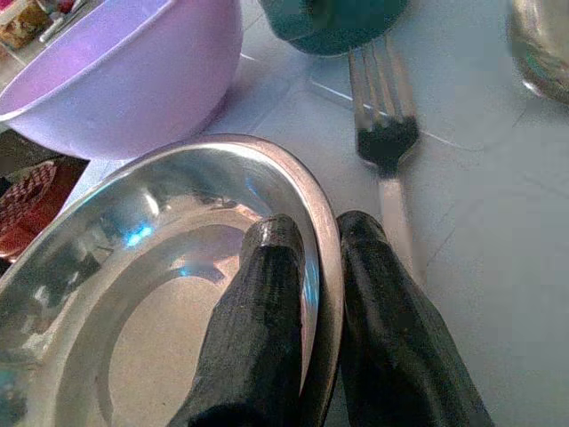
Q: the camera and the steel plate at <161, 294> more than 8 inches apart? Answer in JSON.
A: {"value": false}
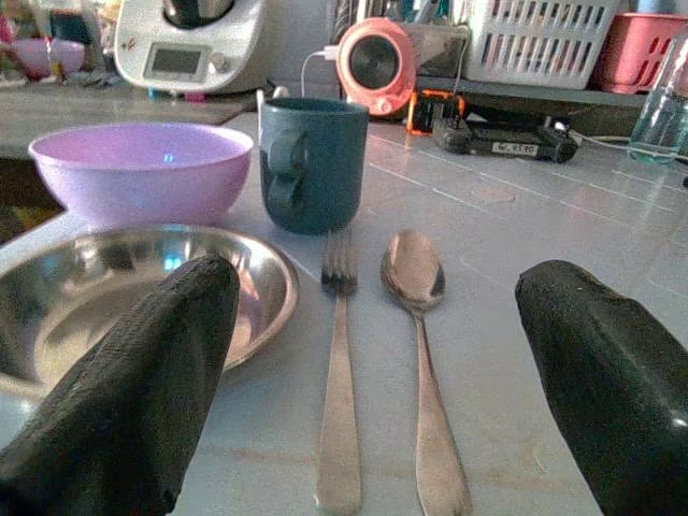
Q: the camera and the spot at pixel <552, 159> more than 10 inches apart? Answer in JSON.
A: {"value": true}
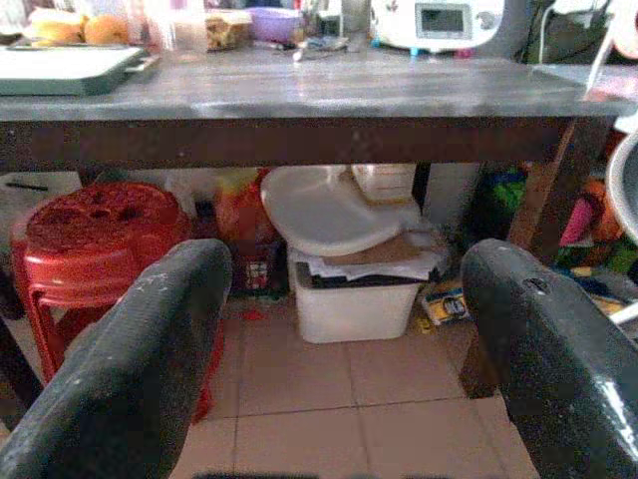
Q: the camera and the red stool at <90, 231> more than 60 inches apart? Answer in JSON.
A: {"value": false}
